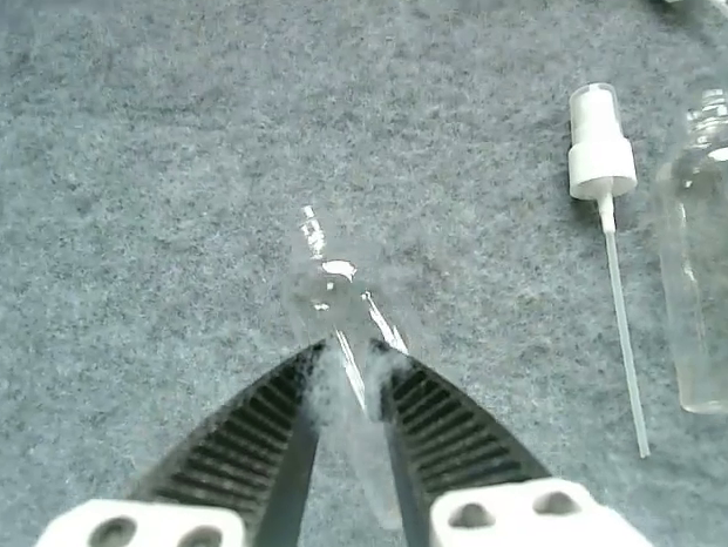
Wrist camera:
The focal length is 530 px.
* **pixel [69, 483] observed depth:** 21.0 cm
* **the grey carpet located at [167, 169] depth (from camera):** 23.5 cm
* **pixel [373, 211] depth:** 21.9 cm
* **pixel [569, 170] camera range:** 21.3 cm
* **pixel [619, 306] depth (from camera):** 19.3 cm
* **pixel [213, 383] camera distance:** 21.1 cm
